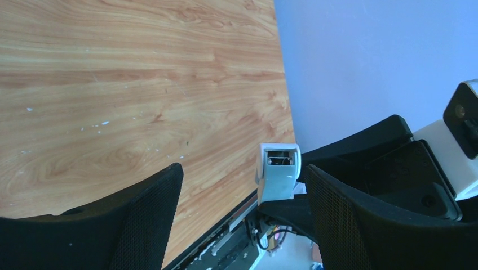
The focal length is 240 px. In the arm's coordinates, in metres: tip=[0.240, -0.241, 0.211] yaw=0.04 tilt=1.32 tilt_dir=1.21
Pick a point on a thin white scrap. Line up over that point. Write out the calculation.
Thin white scrap: pixel (203, 252)
Where the gripper would land: (84, 175)
Gap right in the image ≈ 0.206 m
Gap up in the image ≈ -0.113 m
Image right, in the arm's axes = (cos(yaw), sin(yaw)) = (cos(0.04), sin(0.04)) = (0.999, 0.040)
Image up, in the arm's axes = (-sin(yaw), cos(yaw)) = (-0.040, 0.999)
Move = gap right * image right + gap up * image up = 0.206 * (0.999, 0.040) + (-0.113) * (-0.040, 0.999) = (0.210, -0.105) m
Target = tip + move = (0.240, -0.241) + (0.210, -0.105) = (0.450, -0.346) m
Distance to move = sqrt(0.210^2 + (-0.105)^2) = 0.235 m
Lined up to begin with (within 0.02 m)? 0.235 >= 0.02, so no
